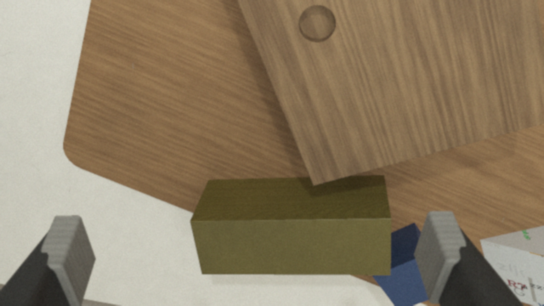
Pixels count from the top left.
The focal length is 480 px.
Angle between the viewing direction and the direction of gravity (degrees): 29 degrees
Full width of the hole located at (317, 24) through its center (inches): 0.7 inches
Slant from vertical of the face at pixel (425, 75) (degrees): 90 degrees
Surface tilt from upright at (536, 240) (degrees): 0 degrees
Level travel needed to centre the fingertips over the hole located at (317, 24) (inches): 0.8 inches
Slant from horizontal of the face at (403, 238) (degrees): 90 degrees
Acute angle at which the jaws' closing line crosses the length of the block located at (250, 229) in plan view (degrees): 7 degrees
